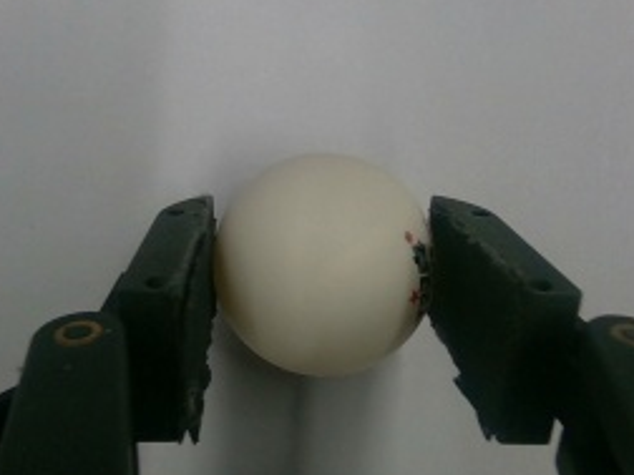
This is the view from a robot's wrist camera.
Prompt: How far should the jaws open to grab the white ball?
Response: 0.033 m

